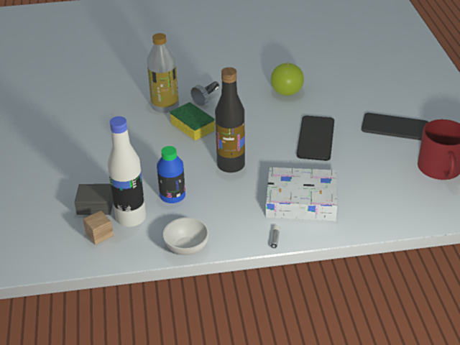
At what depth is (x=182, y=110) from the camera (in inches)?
69.17

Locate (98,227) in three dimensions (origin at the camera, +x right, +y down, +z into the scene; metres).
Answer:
(-0.245, 0.103, 1.461)

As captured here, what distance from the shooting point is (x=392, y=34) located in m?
2.064

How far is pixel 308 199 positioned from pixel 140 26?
0.854 meters

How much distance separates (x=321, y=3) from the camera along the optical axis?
2203 mm

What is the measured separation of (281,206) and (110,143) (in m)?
0.442

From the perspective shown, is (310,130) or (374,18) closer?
(310,130)

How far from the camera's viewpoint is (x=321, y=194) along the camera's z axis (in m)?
1.521

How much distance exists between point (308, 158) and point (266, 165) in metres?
0.093

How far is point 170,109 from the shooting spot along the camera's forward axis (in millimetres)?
1808

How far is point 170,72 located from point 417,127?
56.2 cm

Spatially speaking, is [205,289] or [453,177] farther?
[205,289]

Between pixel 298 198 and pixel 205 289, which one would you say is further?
pixel 205 289

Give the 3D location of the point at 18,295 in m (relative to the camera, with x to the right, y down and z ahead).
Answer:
(-0.384, 0.224, 1.419)

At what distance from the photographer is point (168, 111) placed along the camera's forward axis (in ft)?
5.937

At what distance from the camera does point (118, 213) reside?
1.505 meters

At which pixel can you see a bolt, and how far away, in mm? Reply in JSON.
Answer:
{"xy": [203, 93], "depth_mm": 1797}

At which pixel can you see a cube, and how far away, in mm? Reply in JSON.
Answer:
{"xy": [98, 227], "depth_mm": 1460}

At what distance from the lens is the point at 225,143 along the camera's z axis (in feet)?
5.217
